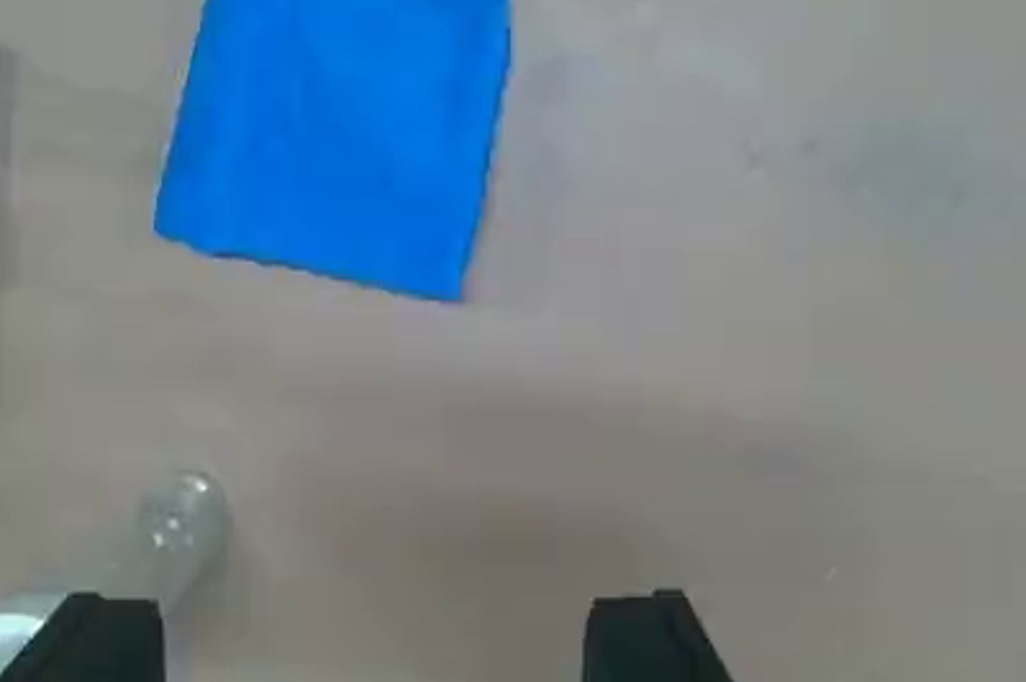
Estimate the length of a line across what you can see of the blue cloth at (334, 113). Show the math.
Actual size ~ 18.0 cm
Edge pixels: (189, 78), (488, 151)
Apparent size = sqrt((488 - 189)**2 + (151 - 78)**2) = 308 px
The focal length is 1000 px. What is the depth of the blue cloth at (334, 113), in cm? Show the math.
Distance from the camera = focal length * actual size / apparent size = 1000 * 18.0 / 308 = 58.4 cm
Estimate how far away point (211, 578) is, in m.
0.63
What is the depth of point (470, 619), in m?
0.62
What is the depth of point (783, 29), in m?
0.57
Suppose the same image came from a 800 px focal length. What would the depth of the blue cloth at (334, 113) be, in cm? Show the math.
Distance from the camera = focal length * actual size / apparent size = 800 * 18.0 / 308 = 46.8 cm
